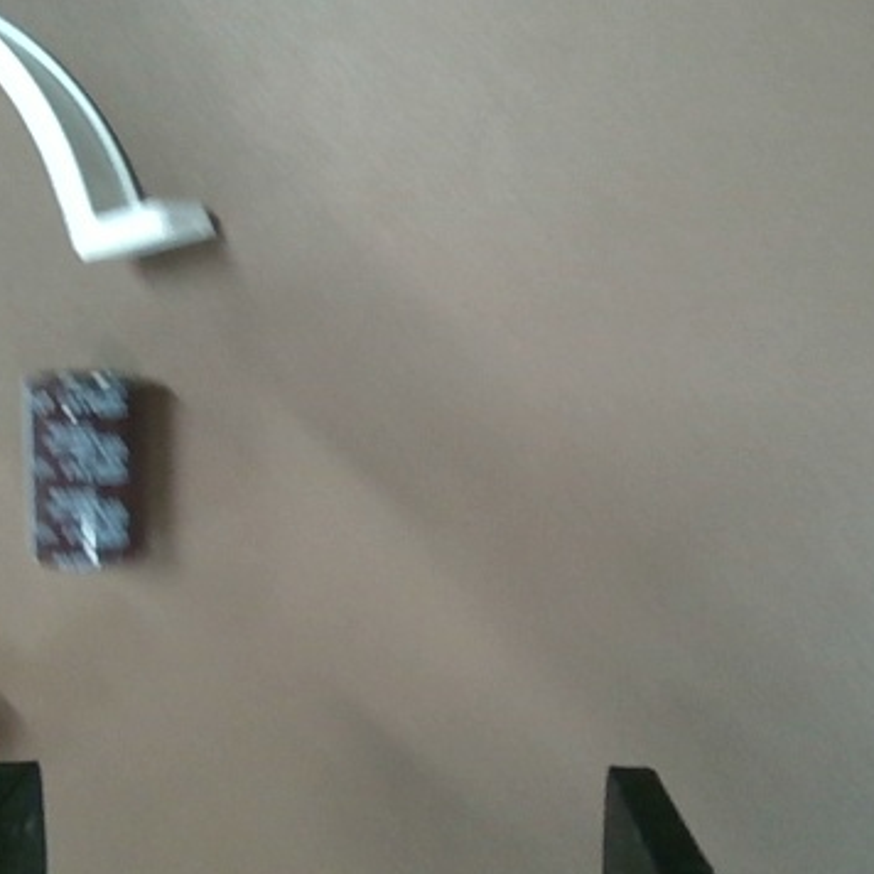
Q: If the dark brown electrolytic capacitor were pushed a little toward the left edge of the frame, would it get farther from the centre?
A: Yes.
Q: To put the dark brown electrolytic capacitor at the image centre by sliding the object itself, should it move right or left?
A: Right.
